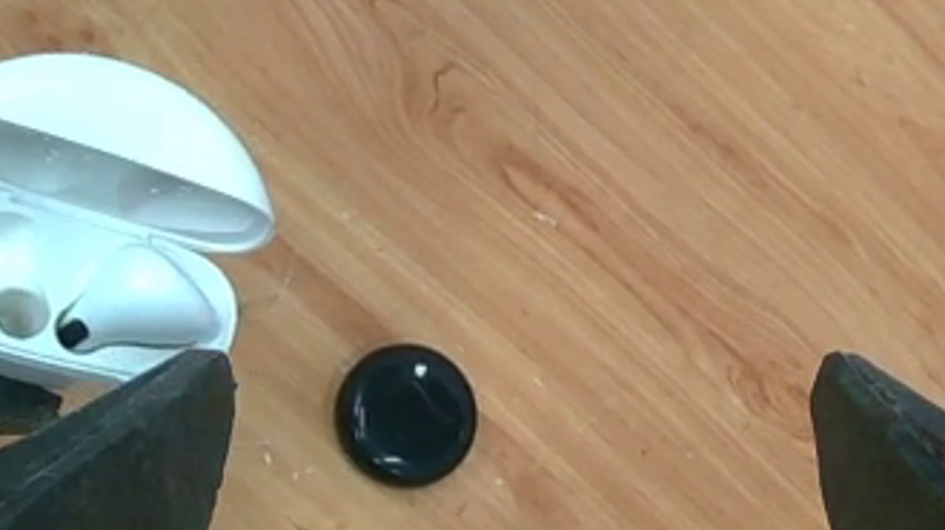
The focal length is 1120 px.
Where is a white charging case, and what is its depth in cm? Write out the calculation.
Location: (75, 156)
Edges: (10, 375), (130, 65)
Size in pixels = sqrt((130 - 10)^2 + (375 - 65)^2) = 332 px
Physical size: about 4.5 cm
Depth = focal length * physical size / size in pixels = 1120 * 4.5 / 332 = 15.2 cm
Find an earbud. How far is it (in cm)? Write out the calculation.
Location: (138, 299)
Edges: (134, 244), (137, 344)
Size in pixels = sqrt((137 - 134)^2 + (344 - 244)^2) = 100 px
Physical size: about 1.4 cm
Depth = focal length * physical size / size in pixels = 1120 * 1.4 / 100 = 15.7 cm
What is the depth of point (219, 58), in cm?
40.5
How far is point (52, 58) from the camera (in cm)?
14.2
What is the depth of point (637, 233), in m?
0.460
